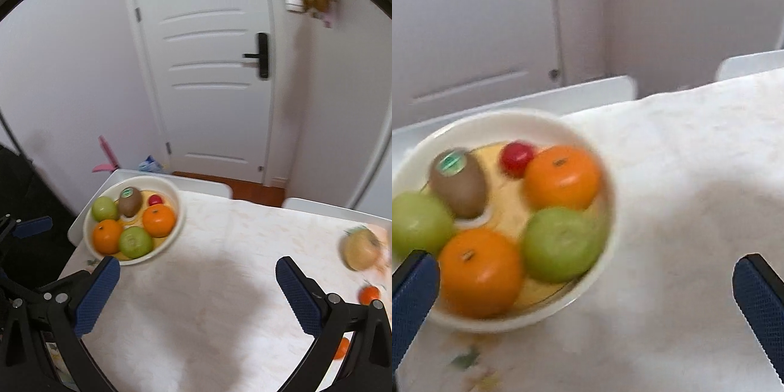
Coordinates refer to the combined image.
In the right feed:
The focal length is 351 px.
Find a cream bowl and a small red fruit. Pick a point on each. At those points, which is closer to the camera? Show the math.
Cream bowl: at (610, 198), depth ≈ 25.7 cm
Small red fruit: at (514, 157), depth ≈ 28.5 cm
Comparison: 25.7 < 28.5
Closer: cream bowl
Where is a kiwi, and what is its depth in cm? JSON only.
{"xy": [458, 176], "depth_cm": 25.6}
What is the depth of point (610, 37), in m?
1.257
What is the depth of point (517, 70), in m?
1.284
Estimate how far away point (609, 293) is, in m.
0.236
